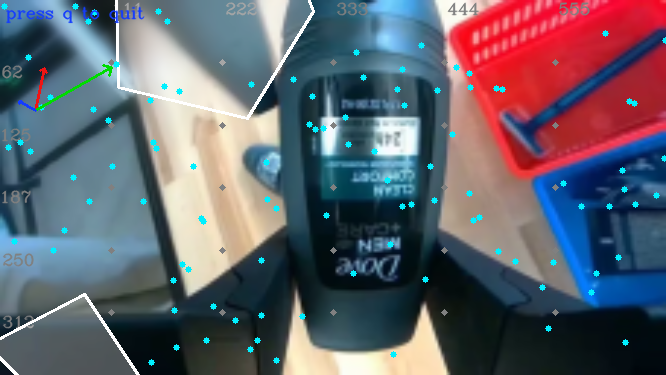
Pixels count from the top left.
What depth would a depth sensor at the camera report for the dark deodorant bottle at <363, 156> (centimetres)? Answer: 7.9
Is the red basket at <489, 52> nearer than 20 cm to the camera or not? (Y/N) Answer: N
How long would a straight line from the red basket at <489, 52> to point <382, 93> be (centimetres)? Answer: 22.8
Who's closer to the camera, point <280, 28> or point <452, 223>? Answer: point <452, 223>
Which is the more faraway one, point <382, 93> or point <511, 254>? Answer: point <511, 254>
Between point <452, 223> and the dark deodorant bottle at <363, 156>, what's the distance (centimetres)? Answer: 21.5
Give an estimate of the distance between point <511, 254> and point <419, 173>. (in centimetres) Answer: 21.4
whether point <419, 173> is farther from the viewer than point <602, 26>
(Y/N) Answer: N
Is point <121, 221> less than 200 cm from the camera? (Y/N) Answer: Y
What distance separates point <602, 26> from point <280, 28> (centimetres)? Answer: 27.3
